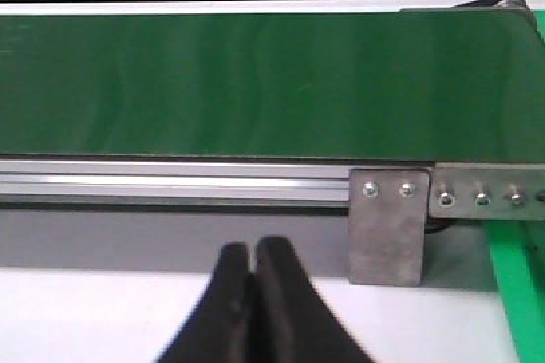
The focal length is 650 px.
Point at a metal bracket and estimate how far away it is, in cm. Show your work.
Position in the image: (386, 197)
Endpoints: (350, 227), (423, 227)
Size in the image = 423 - 350 = 73 px
Actual size ≈ 3.2 cm
Distance = focal length * actual size / size in the image = 650 * 3.2 / 73 = 28.5 cm
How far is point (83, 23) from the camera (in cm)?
41.7
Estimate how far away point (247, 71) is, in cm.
35.5
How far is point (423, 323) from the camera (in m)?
0.297
